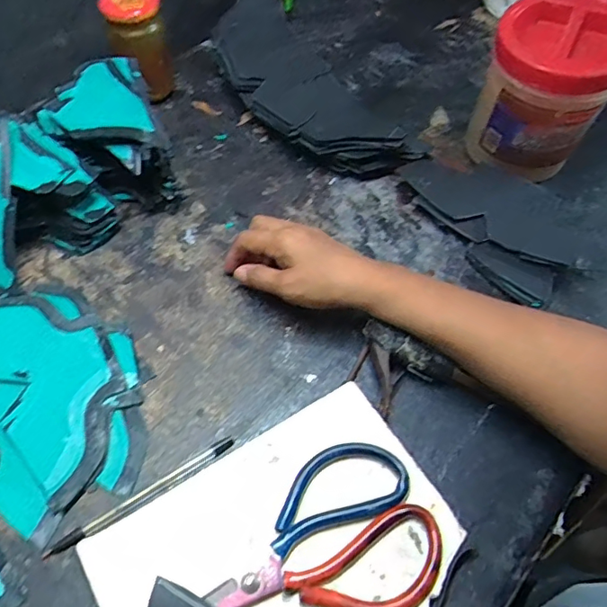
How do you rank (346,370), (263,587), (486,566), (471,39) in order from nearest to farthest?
(263,587) → (486,566) → (346,370) → (471,39)

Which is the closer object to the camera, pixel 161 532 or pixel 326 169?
pixel 161 532

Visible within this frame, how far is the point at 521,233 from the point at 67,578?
1.527ft

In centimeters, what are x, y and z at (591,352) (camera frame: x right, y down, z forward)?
(19.8, 3.4, 36.0)

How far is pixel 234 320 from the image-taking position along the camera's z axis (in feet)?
1.475

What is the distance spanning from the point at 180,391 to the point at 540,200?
39.6 centimetres

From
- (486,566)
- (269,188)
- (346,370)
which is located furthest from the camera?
(269,188)

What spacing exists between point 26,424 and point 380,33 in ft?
2.124

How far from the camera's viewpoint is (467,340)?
0.381 metres

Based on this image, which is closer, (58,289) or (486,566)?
(486,566)

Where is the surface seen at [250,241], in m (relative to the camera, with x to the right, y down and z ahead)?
(-0.045, -0.053, 0.430)

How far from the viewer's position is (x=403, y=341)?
0.412m

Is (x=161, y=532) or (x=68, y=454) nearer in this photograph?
(x=161, y=532)

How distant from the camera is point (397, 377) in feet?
1.407

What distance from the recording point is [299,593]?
0.318m

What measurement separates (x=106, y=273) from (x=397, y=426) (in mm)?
293

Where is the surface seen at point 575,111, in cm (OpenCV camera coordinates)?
(24.9, -17.6, 47.2)

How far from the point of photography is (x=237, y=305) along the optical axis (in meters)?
0.460

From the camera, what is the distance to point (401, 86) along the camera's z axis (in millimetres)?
642

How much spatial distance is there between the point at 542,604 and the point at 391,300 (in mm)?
249

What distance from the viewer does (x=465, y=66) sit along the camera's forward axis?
0.684m

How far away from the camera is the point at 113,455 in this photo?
1.243ft

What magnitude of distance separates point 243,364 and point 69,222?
208mm
